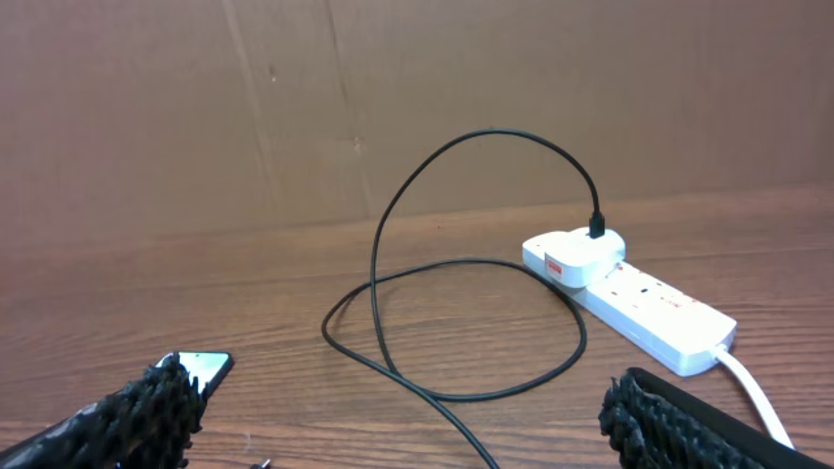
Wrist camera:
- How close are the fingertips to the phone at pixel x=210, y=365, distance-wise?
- about 35.3 cm
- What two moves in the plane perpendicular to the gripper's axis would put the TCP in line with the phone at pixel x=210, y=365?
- left by 18.6 cm, down by 19.8 cm
